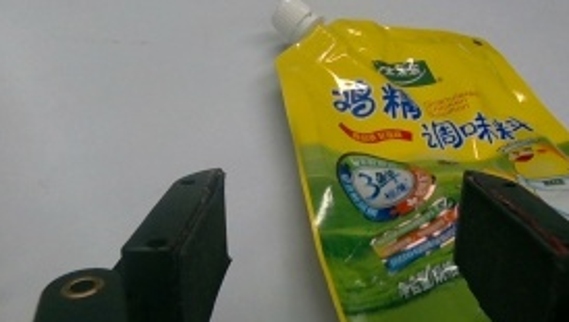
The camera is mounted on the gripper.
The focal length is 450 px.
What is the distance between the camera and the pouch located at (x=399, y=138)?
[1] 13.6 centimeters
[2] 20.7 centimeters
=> [2]
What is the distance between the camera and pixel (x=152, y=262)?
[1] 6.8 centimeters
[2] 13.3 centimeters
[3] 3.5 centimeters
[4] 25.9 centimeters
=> [1]
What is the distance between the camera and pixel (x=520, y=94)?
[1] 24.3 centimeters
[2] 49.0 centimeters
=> [1]
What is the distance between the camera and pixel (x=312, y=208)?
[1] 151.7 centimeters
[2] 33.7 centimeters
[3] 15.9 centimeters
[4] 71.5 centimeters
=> [3]
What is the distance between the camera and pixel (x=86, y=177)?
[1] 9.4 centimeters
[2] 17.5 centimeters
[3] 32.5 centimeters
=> [2]
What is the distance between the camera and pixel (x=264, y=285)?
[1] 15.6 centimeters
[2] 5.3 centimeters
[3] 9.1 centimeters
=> [1]
